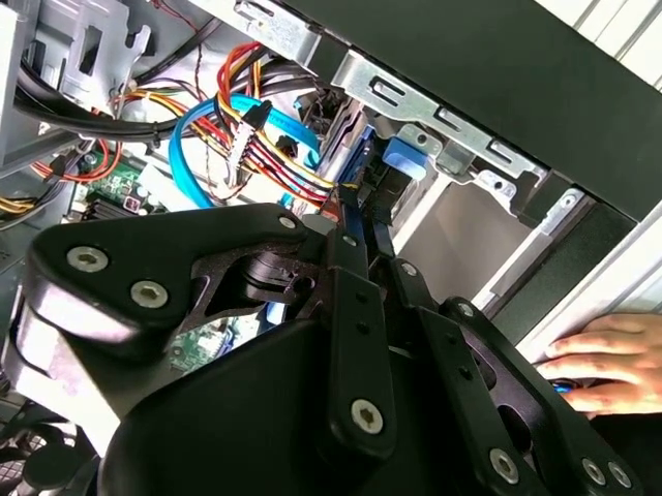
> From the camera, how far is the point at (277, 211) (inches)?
Estimated at 4.5 inches.
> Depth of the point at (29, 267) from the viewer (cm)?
Depth: 6.5 centimetres.
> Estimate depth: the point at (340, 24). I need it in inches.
Approximately 4.7 inches.
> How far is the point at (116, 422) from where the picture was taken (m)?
Maybe 0.062 metres.
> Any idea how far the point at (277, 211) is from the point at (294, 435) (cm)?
approx 6.4 centimetres
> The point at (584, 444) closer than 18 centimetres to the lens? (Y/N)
Y
